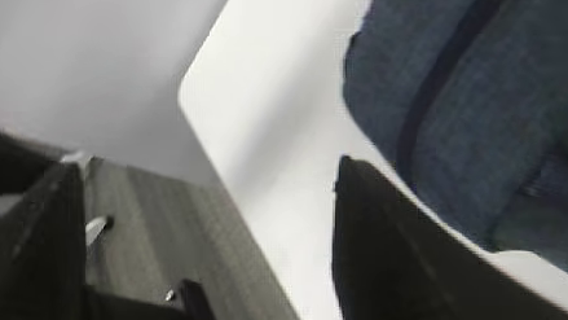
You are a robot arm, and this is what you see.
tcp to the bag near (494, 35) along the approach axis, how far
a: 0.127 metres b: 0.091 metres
a
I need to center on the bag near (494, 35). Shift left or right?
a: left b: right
b
